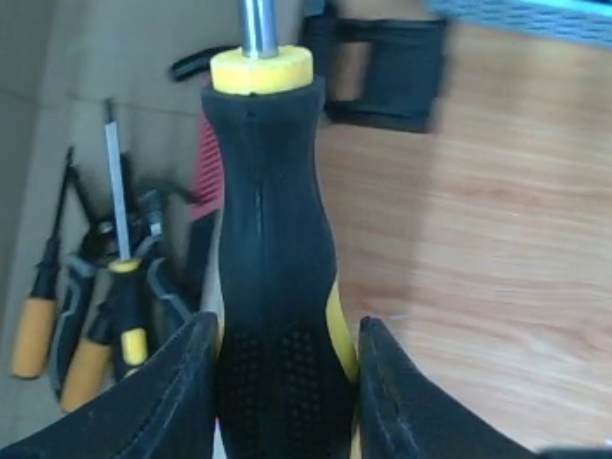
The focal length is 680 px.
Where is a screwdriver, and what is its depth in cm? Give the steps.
Position in the image: (37, 319)
Edges: (25, 378), (69, 148)
Apparent span = sqrt((69 - 25)^2 + (378 - 148)^2) = 234 px
Real span ≈ 16.0 cm
Depth = focal length * real span / apparent span = 680 * 16.0 / 234 = 46.5 cm
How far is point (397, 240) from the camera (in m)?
0.44
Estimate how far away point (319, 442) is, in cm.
13.3
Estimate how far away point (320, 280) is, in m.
0.12
